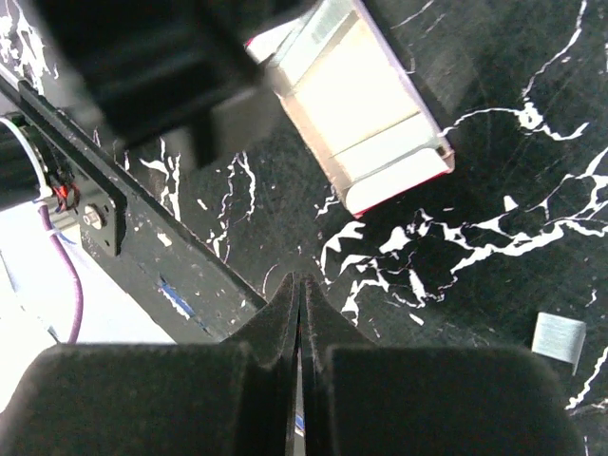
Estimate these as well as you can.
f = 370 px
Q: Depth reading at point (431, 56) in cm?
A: 10.6 cm.
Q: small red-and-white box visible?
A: Yes.
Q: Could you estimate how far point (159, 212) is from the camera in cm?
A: 24.5 cm.
